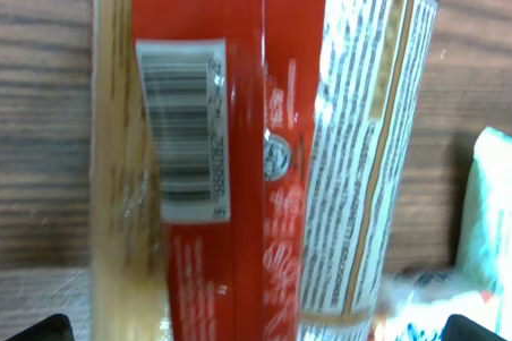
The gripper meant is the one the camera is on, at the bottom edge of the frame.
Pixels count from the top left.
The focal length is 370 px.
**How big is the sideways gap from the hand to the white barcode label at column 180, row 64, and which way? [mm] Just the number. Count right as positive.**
-11

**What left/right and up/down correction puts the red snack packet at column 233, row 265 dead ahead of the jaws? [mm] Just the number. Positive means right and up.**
(-3, +28)

